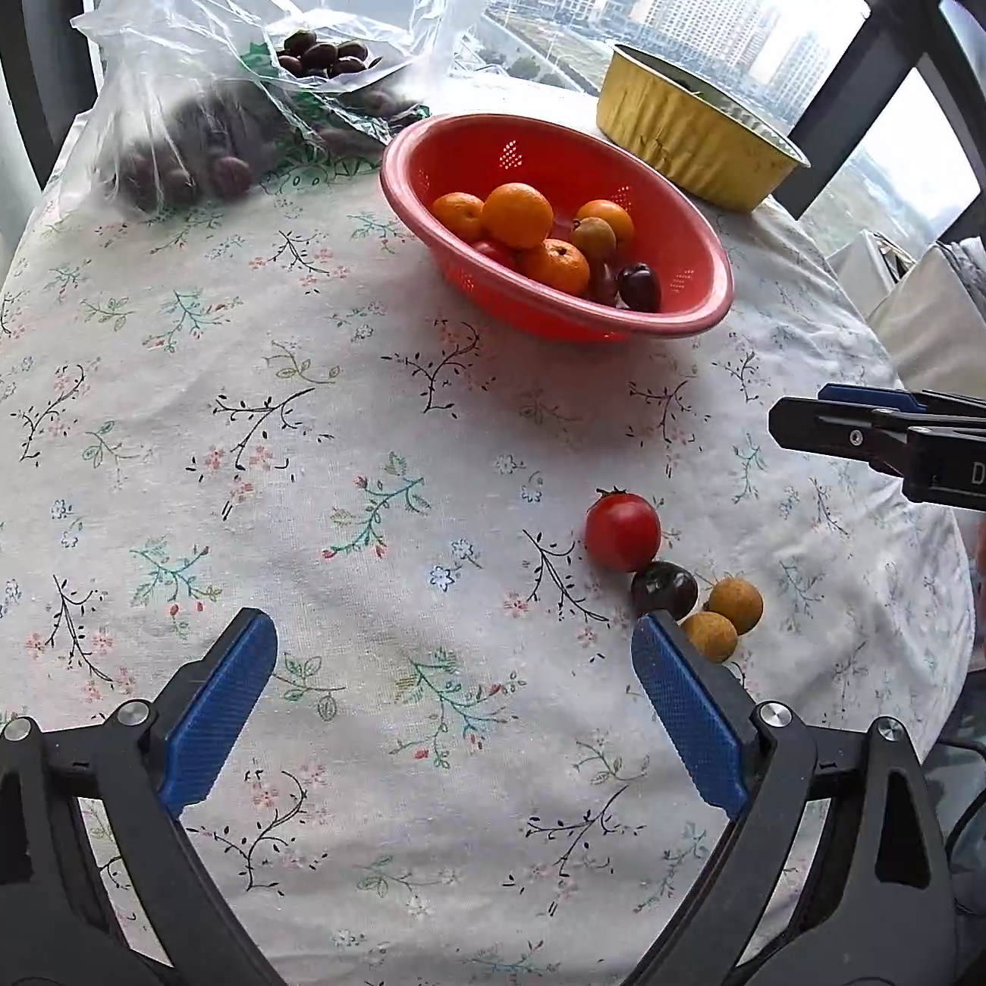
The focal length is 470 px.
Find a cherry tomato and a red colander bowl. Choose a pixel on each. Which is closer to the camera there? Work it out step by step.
Cherry tomato: pixel (620, 525), depth ≈ 17.2 cm
Red colander bowl: pixel (477, 152), depth ≈ 23.6 cm
Compare the depths: 17.2 < 23.6
Answer: cherry tomato
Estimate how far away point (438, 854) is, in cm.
13.4
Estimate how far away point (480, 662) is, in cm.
16.3
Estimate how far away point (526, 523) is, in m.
0.190
